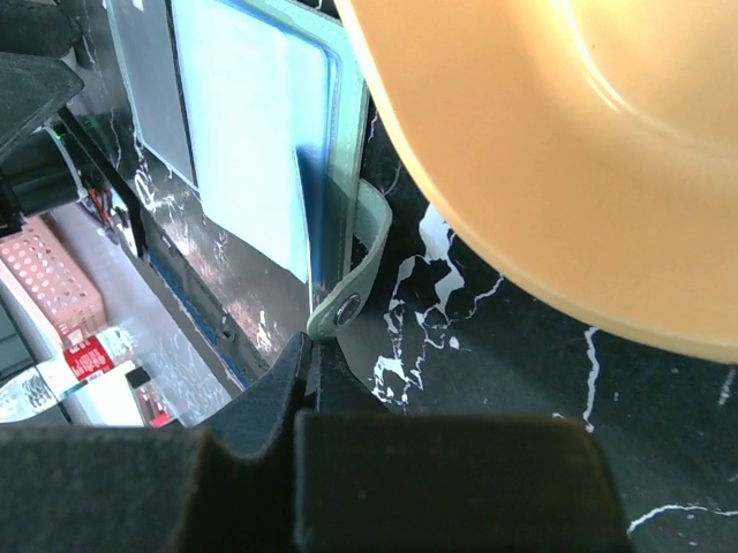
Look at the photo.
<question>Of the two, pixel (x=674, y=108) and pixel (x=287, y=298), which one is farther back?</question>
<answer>pixel (x=287, y=298)</answer>
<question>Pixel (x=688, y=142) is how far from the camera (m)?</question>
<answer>0.082</answer>
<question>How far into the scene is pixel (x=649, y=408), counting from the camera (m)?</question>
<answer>0.114</answer>
